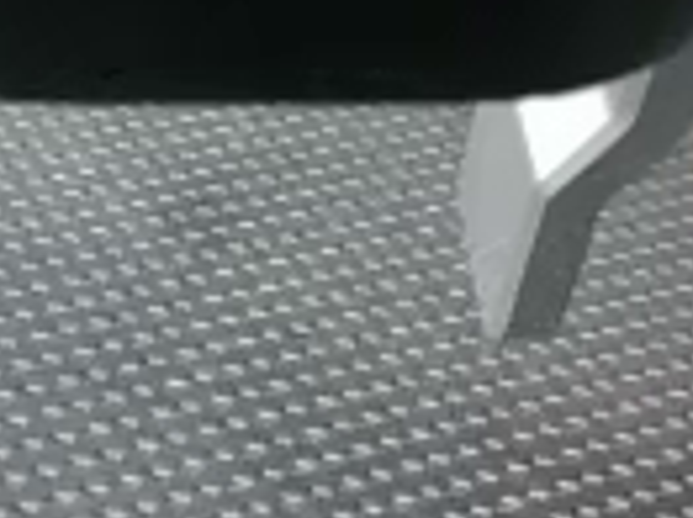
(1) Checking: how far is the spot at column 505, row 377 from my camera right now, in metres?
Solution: 0.712 metres
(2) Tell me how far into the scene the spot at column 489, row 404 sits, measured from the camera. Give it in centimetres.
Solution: 69.5 centimetres
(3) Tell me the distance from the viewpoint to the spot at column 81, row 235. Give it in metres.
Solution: 0.716 metres
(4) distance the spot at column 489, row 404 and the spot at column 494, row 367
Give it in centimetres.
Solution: 2.4 centimetres
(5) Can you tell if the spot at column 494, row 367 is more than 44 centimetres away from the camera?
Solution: yes
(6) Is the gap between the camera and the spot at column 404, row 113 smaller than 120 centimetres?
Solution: yes
